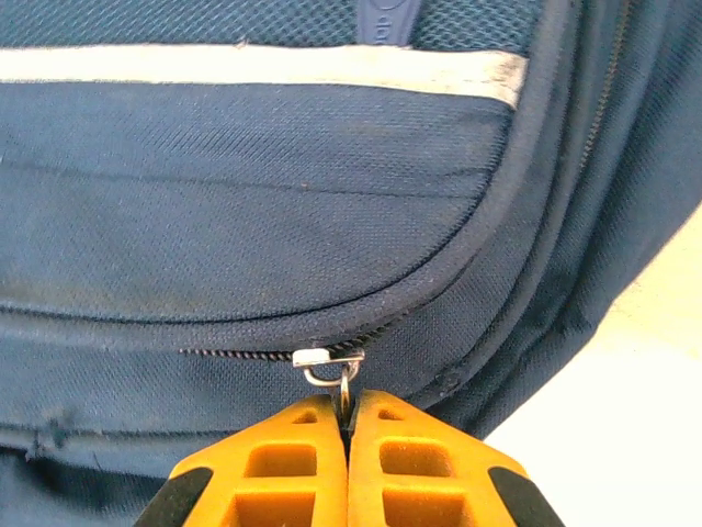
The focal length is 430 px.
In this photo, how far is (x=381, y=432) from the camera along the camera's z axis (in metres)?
0.07

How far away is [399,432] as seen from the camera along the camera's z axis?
73 mm

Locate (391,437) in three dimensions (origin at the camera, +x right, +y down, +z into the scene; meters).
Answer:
(0.006, 0.029, 0.072)

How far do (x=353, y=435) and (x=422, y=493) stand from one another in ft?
0.06

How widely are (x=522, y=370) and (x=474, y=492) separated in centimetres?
7.4

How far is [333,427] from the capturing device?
7.5cm

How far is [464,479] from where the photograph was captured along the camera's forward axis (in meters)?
0.06

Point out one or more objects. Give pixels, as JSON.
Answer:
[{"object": "silver zipper slider", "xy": [327, 358]}]

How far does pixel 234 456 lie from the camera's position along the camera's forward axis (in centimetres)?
6.6

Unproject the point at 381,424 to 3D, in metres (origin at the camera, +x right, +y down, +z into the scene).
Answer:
(0.005, 0.029, 0.077)

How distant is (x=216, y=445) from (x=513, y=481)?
4.6 cm

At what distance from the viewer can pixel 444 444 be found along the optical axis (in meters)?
0.07

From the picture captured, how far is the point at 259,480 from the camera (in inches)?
2.36

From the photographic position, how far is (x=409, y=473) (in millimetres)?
73

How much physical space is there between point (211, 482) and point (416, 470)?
34mm
